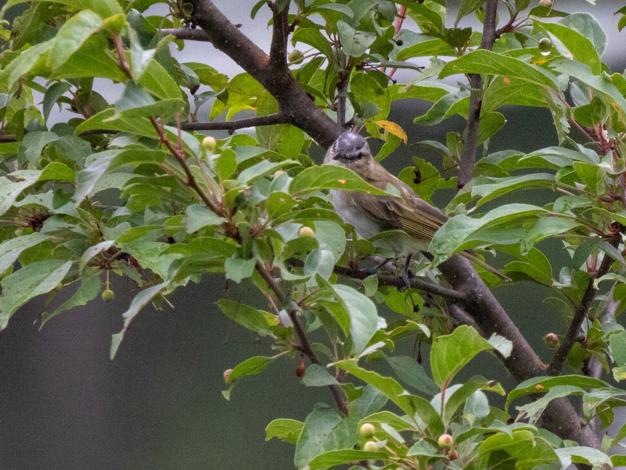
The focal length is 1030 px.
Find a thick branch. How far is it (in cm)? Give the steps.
Location: (521, 347)
Endpoints: (450, 259), (592, 447)
Apparent size = sqrt((592 - 450)^2 + (447 - 259)^2) = 236 px
Physical size: about 13.2 cm
Distance = focal length * physical size / apparent size = 1030 * 13.2 / 236 = 57.6 cm
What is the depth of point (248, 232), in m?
0.42
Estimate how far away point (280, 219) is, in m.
0.42
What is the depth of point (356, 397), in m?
0.47
